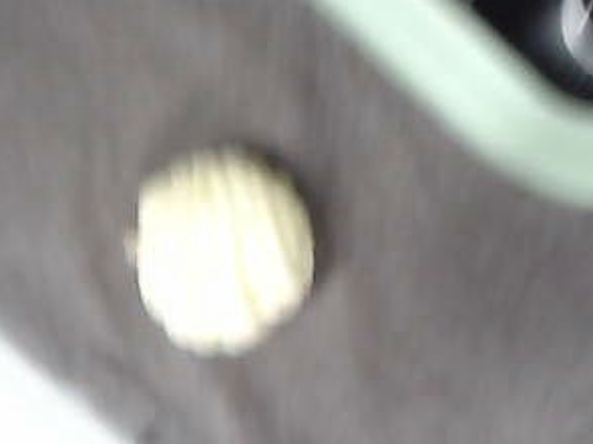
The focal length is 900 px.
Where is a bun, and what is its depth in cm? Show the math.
Position in the image: (226, 250)
Edges: (135, 269), (314, 231)
Apparent size = √((314 - 135)² + (269 - 231)²) = 183 px
Physical size ≈ 5.5 cm
Distance = focal length · physical size / apparent size = 900 · 5.5 / 183 = 27.0 cm
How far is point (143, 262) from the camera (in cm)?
27.1
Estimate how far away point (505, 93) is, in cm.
22.6
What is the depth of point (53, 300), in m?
0.30
